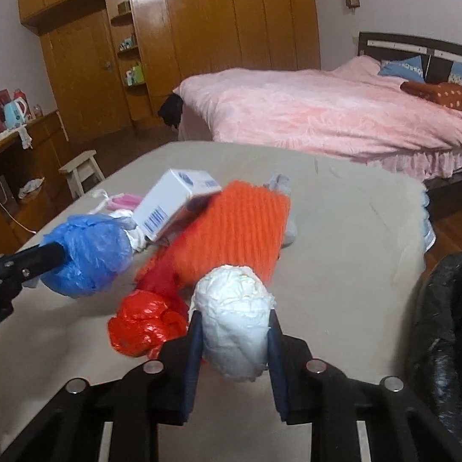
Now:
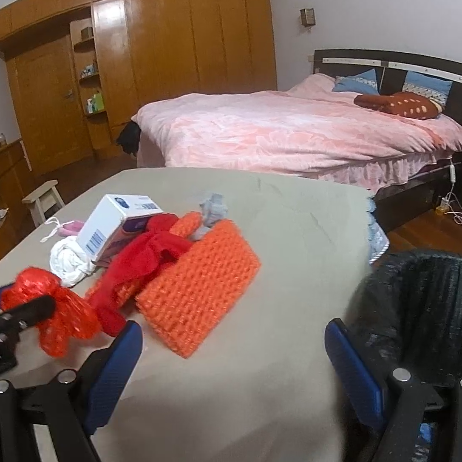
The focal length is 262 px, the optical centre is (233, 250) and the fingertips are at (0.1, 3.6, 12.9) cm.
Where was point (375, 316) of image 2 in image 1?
[437, 319]
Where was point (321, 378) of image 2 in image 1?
[380, 377]
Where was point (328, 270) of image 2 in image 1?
[388, 264]
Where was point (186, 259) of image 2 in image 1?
[253, 242]
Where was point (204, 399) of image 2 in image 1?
[265, 395]
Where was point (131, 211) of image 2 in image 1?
[196, 188]
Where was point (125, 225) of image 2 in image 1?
[190, 203]
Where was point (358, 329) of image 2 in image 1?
[421, 331]
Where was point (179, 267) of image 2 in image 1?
[245, 251]
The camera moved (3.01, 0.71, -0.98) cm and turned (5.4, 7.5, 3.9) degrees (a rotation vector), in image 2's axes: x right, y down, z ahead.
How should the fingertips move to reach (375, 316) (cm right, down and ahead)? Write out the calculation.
In image 1: (437, 319)
Lens distortion: too large to triangulate
Estimated depth ≈ 17.1 cm
Right of the camera ≈ 10.6 cm
Down from the camera ≈ 4.9 cm
From the fingertips = (right, down, depth) − fingertips = (10.6, 4.9, 17.1) − (0.1, 3.6, 12.9) = (10.5, 1.3, 4.2) cm
If I closed now, would that point be between the fingertips? no
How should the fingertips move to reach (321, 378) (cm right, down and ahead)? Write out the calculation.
In image 1: (380, 377)
Lens distortion: too large to triangulate
Estimated depth ≈ 17.0 cm
Right of the camera ≈ 6.5 cm
Down from the camera ≈ 9.5 cm
From the fingertips = (right, down, depth) − fingertips = (6.5, 9.5, 17.0) − (0.1, 3.6, 12.9) = (6.4, 5.9, 4.1) cm
If I closed now, would that point be between the fingertips? no
